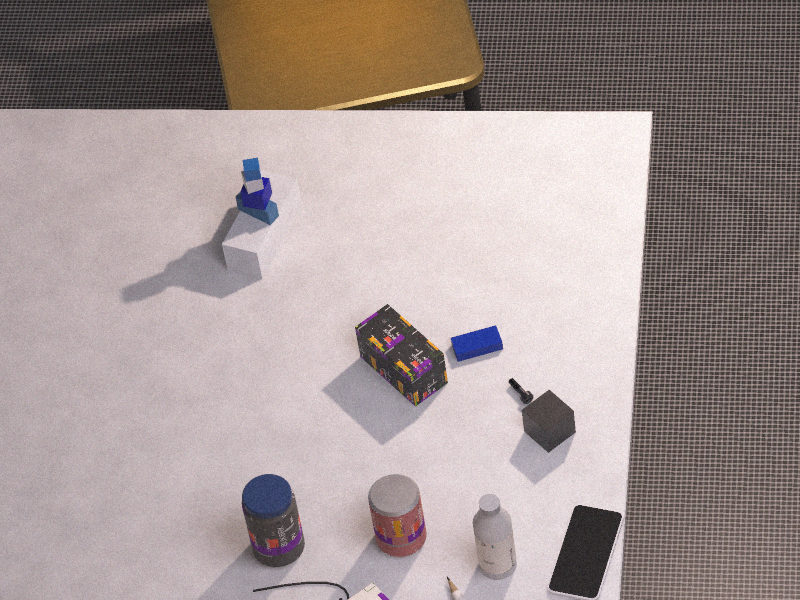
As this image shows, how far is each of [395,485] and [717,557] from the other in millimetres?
939

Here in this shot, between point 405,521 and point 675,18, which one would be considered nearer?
point 405,521

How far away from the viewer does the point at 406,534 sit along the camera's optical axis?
183.97 inches

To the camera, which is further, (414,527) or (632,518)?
(632,518)

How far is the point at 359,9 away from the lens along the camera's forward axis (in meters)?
5.653

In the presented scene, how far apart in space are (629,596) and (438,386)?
689mm

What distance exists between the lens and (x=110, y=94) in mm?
6221

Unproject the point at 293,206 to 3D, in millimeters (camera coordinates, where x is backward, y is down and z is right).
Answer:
(-5125, -146, -167)

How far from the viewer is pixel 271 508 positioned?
462.8cm

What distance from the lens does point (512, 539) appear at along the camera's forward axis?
4.630m

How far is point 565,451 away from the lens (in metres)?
4.806

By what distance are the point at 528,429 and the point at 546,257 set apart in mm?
342

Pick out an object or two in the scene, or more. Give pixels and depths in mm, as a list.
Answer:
- block (548, 421): 4776 mm

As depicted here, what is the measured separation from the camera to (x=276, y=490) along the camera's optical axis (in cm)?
464.7

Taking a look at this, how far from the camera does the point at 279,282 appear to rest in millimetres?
5064

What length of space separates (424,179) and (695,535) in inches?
31.16

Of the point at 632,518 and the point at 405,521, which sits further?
the point at 632,518

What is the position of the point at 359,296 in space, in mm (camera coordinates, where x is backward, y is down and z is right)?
(-5030, -5, -62)
